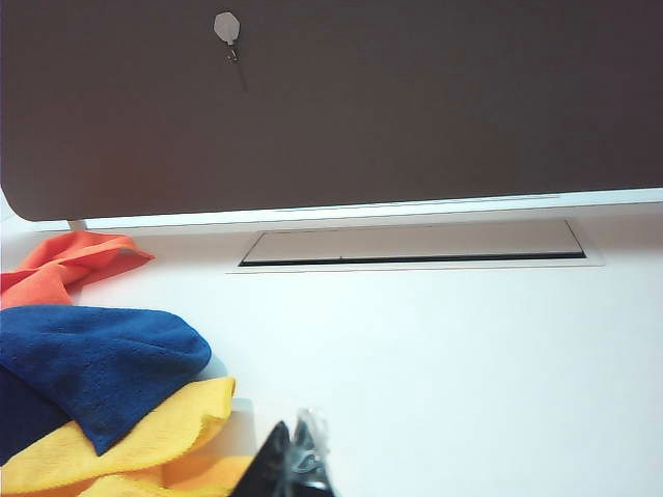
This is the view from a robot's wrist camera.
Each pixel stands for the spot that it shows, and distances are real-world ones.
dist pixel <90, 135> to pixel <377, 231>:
414 mm
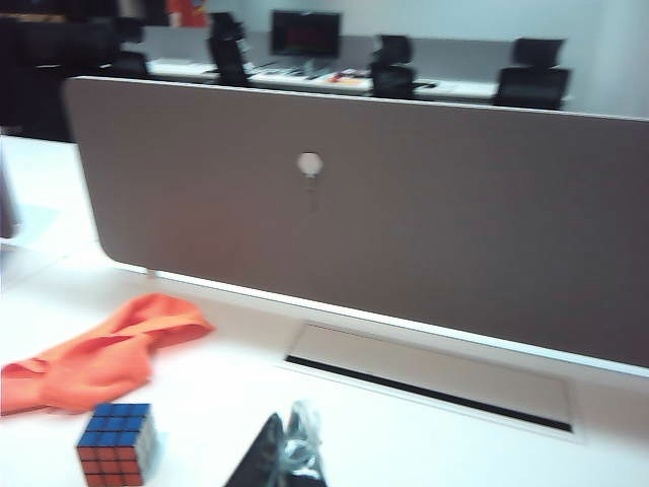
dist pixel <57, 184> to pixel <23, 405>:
913 mm
